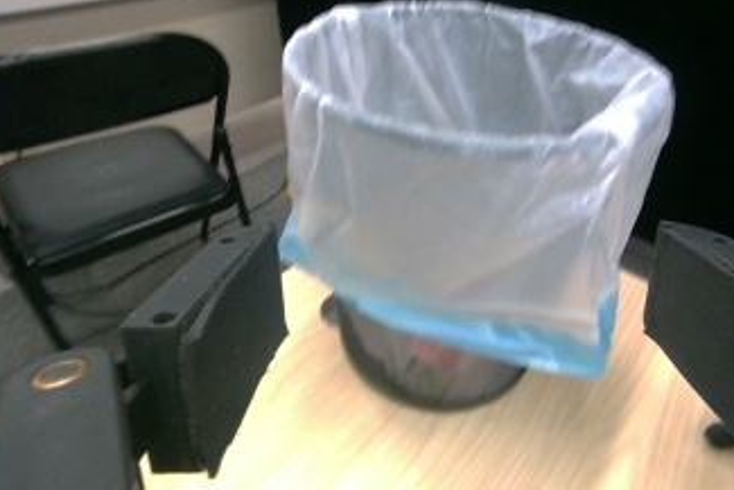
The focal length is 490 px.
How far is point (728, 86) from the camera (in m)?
0.966
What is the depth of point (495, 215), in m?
0.246
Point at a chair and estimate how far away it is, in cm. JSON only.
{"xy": [82, 163], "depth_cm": 106.3}
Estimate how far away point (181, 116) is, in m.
1.507
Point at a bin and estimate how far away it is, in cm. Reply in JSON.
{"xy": [468, 186], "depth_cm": 23.7}
